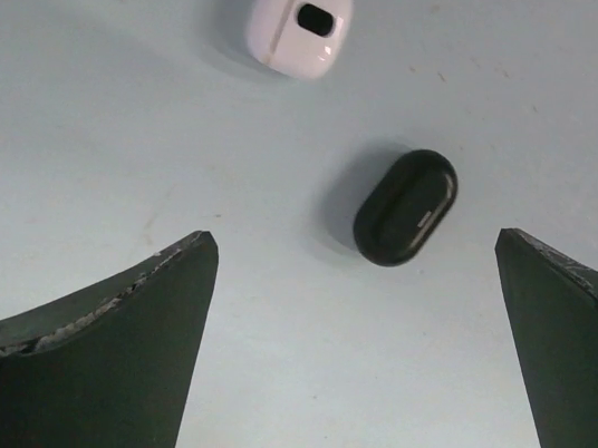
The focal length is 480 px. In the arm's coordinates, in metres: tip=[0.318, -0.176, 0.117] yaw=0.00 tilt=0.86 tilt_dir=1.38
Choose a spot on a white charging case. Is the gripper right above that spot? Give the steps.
White charging case: pixel (301, 12)
Going straight down, the gripper lands at: (315, 210)
Offset right in the image ≈ -0.009 m
Offset up in the image ≈ 0.096 m
Image right, in the arm's axes = (cos(yaw), sin(yaw)) = (cos(0.00), sin(0.00)) = (1.000, 0.000)
Image up, in the arm's axes = (-sin(yaw), cos(yaw)) = (0.000, 1.000)
Move = offset right × image right + offset up × image up = -0.009 × (1.000, 0.000) + 0.096 × (0.000, 1.000) = (-0.009, 0.096) m
Goal = tip + move = (0.318, -0.176) + (-0.009, 0.096) = (0.309, -0.080) m
Length of the move = √((-0.009)² + 0.096²) = 0.096 m
Lined up (within 0.02 m)? 0.096 ≥ 0.02, so no
